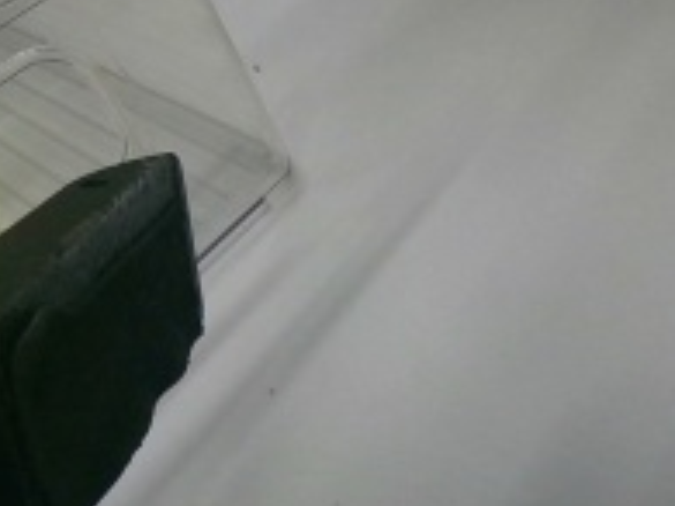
real distance point <652, 272> to point <285, 81> = 135 mm
farther target (point <565, 303>, point <285, 81>) = point <285, 81>
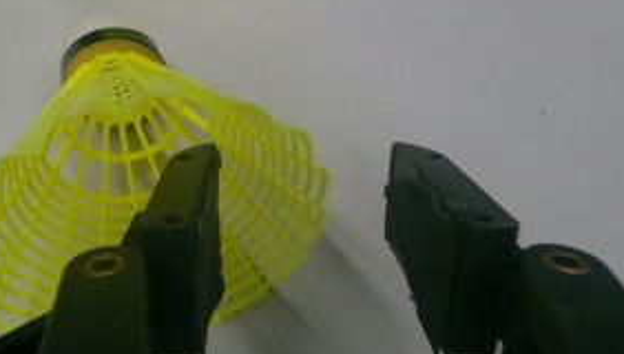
real distance point <43, 47> to point <273, 242> = 94 mm
farther target (point <262, 319>, point <147, 290>) = point <262, 319>
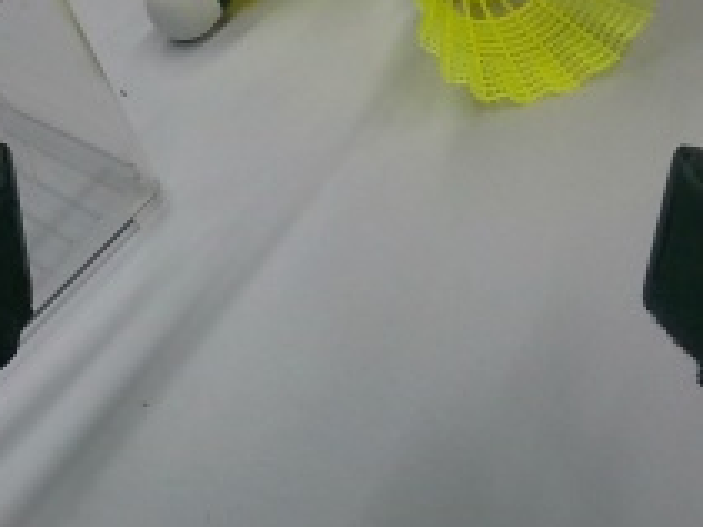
real distance point <131, 435> to point <151, 445> = 6 mm
farther target (point <408, 285>, point <604, 428>) = point <408, 285>
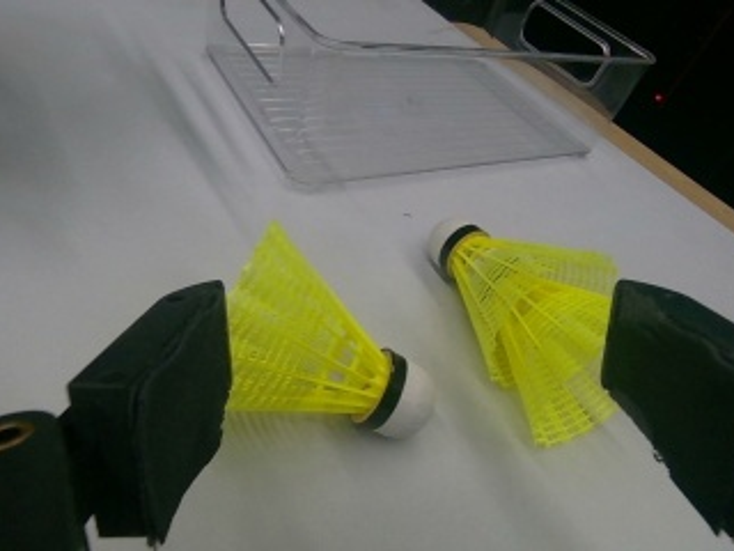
real distance point <397, 109> to point <173, 30> = 189 mm
farther target (point <40, 56>, point <574, 125>) = point <574, 125>
